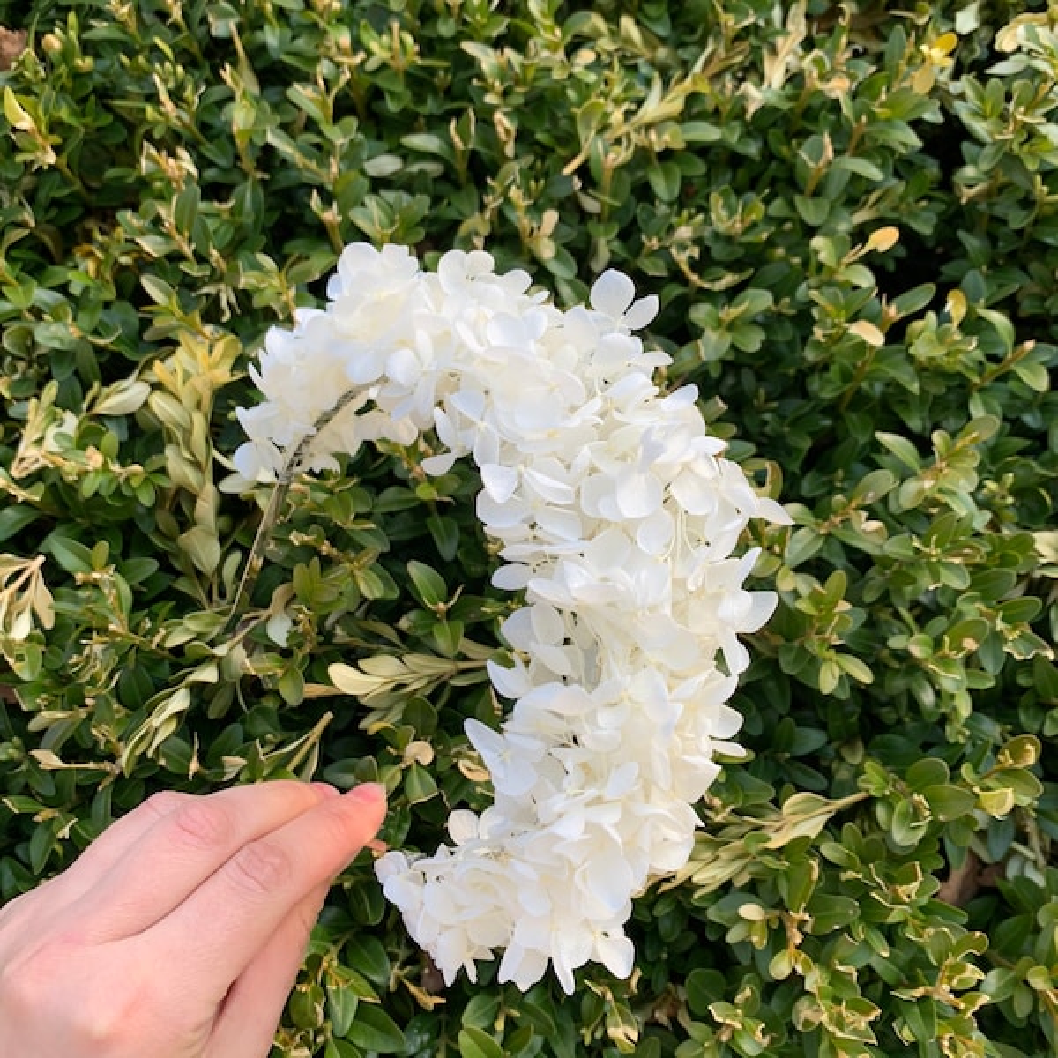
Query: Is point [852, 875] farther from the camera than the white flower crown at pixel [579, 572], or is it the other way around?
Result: Point [852, 875], it's more distant.
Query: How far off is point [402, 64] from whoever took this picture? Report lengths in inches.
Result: Around 21.6 in.
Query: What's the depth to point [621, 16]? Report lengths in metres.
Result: It's about 0.578 m away.
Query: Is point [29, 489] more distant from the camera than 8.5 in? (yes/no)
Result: Yes.
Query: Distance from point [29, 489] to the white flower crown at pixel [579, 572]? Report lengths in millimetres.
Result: Somewhere around 202 mm.
